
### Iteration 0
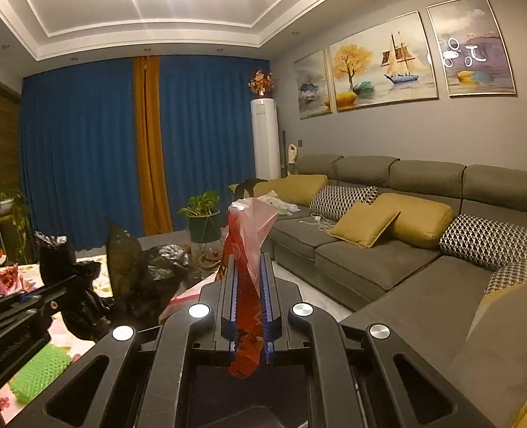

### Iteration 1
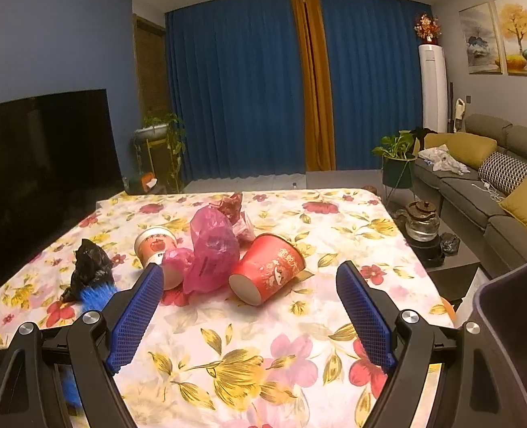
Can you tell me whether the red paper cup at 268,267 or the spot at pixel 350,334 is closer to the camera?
The spot at pixel 350,334
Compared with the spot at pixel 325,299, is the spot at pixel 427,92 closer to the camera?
No
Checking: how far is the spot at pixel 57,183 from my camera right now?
1.0 m
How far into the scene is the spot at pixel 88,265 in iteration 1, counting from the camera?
0.3 m
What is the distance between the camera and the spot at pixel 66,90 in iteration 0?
2.1 m
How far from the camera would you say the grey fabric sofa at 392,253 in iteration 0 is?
1.3 m
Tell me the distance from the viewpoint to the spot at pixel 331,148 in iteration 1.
3.0 m
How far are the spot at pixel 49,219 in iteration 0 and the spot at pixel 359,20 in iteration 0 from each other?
4.2 m
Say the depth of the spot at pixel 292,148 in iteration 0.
3.3 m
